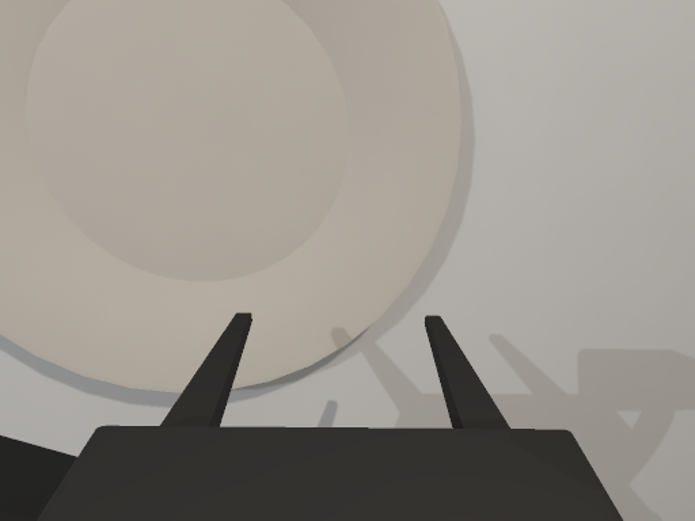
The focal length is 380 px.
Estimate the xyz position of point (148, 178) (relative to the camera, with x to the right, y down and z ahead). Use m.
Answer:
(-0.099, -0.041, 0.188)

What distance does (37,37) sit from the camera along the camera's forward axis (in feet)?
0.557

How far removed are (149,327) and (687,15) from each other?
1.146 ft

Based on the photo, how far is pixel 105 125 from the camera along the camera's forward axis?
0.181m

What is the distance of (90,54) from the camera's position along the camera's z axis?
17.5 cm

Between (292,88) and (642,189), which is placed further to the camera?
(642,189)

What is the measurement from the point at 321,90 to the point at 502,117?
104mm

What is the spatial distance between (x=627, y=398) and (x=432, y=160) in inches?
8.80

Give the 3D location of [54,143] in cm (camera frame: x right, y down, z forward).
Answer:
(-13.8, -5.5, 17.9)

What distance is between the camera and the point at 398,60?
188 millimetres

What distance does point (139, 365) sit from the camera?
19.1cm

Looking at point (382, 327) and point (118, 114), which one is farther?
point (382, 327)

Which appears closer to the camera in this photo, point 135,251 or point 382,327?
point 135,251

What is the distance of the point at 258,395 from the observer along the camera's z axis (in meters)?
0.222

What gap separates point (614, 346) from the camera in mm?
256

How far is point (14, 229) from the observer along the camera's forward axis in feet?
0.581

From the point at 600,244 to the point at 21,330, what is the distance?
323 millimetres

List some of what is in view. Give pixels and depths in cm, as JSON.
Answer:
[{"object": "plate", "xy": [216, 177], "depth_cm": 19.3}]
